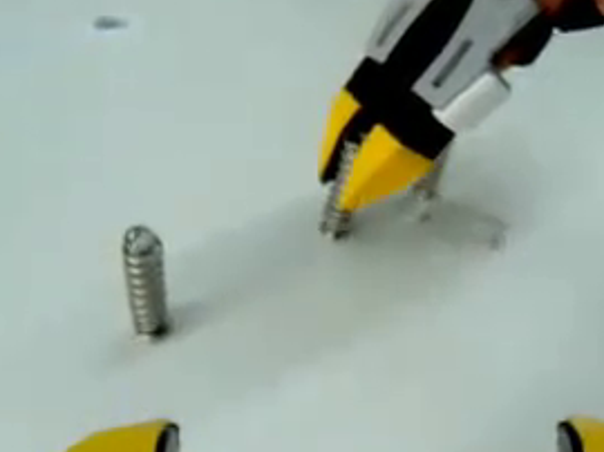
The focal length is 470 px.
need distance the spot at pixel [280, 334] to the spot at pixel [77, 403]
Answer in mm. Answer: 96
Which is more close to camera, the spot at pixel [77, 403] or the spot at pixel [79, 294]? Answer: spot at pixel [77, 403]
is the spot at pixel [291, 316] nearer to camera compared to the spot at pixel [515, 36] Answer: No.
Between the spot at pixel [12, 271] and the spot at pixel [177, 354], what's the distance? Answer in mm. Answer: 98
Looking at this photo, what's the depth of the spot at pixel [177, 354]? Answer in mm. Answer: 195
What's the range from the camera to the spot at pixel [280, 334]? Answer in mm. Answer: 210
